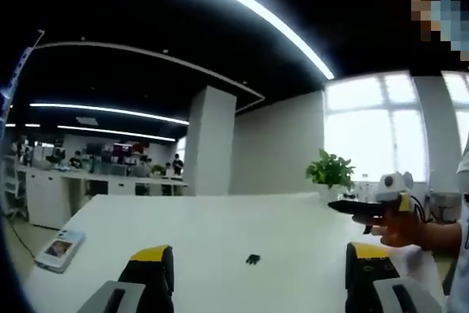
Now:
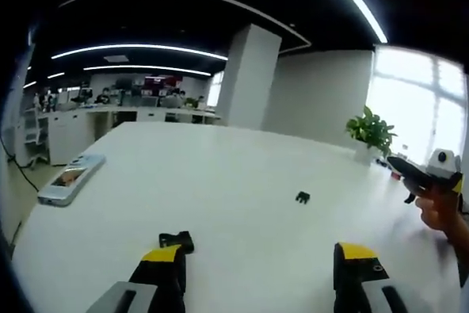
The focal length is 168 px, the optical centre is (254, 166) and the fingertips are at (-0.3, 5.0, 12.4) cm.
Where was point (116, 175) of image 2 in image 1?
[98, 248]
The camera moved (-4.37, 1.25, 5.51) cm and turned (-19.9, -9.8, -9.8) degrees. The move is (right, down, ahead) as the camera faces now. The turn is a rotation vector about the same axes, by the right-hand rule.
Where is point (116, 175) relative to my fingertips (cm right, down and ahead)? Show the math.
In image 1: (98, 248)
Lens distortion: too large to triangulate
Depth by eye ≈ 17.6 cm
Right of the camera ≈ -19.3 cm
Down from the camera ≈ 1.2 cm
Offset = (right, down, depth) - fingertips = (-19.3, 1.2, 17.6) - (-0.3, 5.0, 12.4) = (-19.0, -3.8, 5.2) cm
Would closing now pinch that exact spot? no
